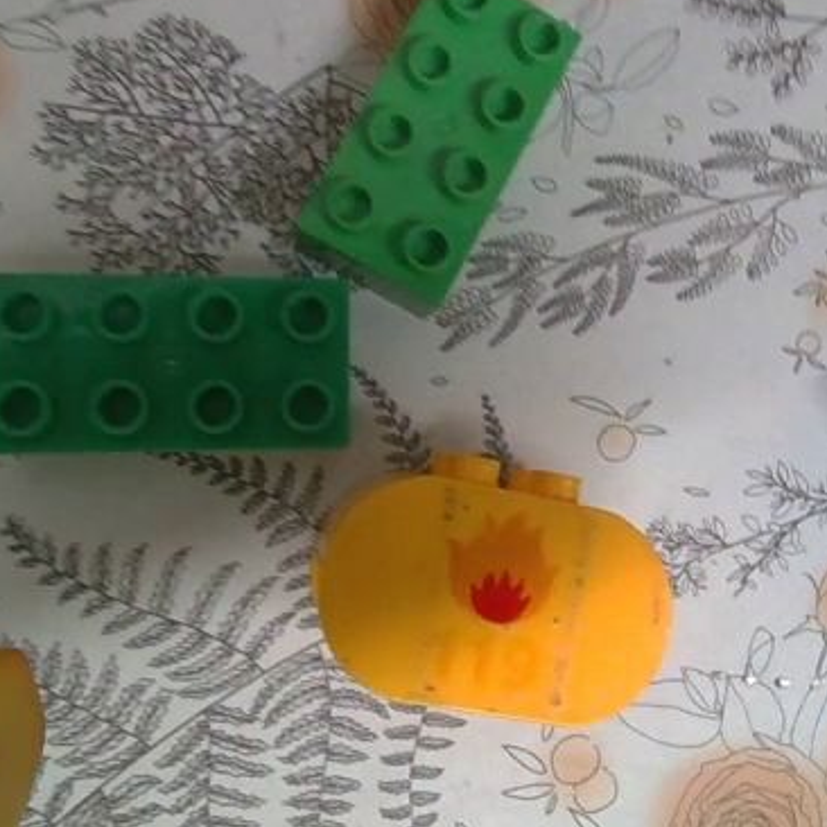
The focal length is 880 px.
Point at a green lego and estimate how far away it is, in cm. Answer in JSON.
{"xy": [100, 362], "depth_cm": 15.3}
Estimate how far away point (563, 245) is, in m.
0.193
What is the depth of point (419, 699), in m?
0.147
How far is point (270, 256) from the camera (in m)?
0.180
